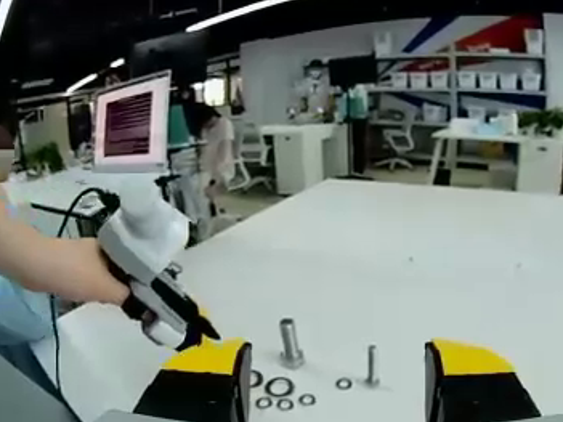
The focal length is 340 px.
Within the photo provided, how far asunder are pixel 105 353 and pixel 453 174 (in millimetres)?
4433

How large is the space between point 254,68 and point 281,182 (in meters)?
3.37

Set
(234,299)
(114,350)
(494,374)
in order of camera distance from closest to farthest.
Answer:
(494,374) → (114,350) → (234,299)

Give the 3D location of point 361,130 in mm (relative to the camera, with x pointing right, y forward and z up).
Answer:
(1045, 4273, 1057)

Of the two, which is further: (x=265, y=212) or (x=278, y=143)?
(x=278, y=143)

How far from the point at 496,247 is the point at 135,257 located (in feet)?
2.24

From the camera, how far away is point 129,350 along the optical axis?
0.44m

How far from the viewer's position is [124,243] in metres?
0.27

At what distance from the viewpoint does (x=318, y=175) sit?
13.070 feet

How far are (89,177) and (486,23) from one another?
19.358ft

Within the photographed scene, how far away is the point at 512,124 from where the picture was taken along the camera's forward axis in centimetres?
268.7

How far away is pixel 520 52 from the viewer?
3909 millimetres

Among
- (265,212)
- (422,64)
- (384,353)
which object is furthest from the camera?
(422,64)

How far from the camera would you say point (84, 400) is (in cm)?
33.6

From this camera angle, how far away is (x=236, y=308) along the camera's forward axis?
0.54 meters

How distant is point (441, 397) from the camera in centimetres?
7.1

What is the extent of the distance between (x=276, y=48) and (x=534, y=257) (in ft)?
21.21

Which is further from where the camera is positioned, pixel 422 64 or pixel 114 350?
pixel 422 64

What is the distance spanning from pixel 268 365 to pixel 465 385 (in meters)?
0.38

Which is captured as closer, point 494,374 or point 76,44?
point 494,374

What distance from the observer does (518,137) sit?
2550 mm

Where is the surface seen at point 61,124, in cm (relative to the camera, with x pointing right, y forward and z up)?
(-378.1, 471.0, 137.4)

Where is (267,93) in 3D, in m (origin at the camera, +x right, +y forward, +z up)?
(-0.311, 6.207, 2.229)
